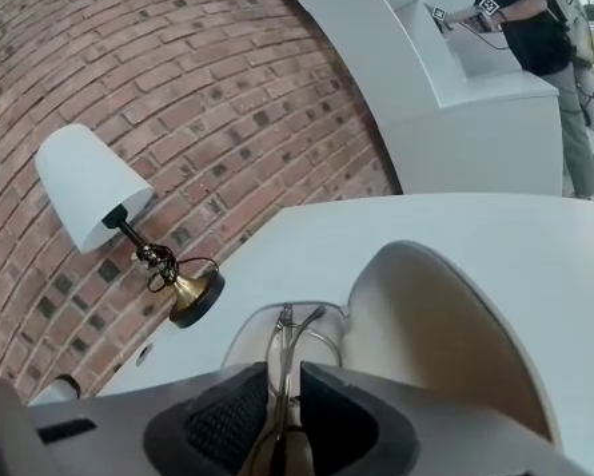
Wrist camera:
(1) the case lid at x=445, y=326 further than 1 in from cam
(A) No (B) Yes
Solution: B
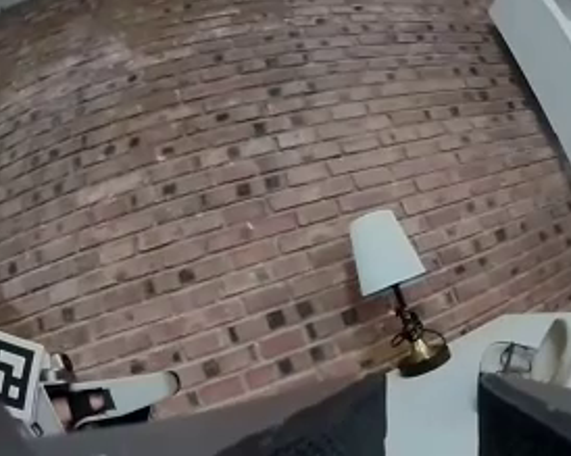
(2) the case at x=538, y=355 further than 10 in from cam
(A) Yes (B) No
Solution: A
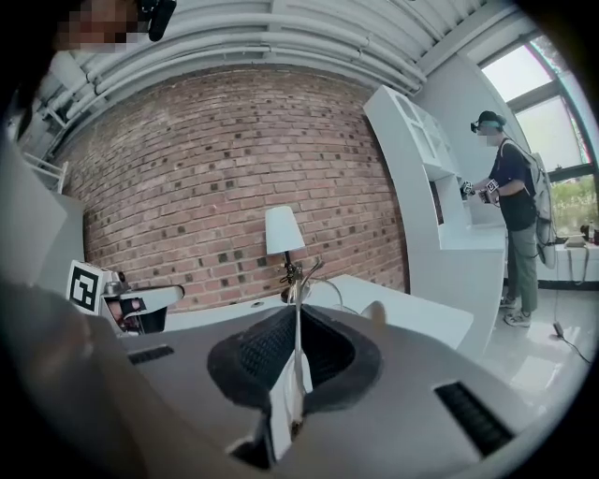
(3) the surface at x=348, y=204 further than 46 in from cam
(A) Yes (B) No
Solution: B
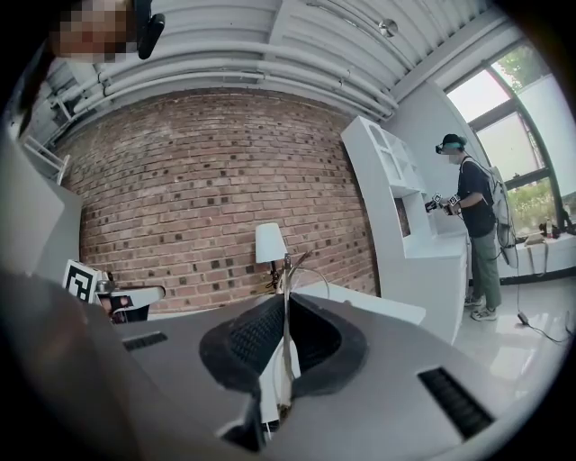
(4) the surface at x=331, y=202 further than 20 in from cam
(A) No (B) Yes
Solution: B
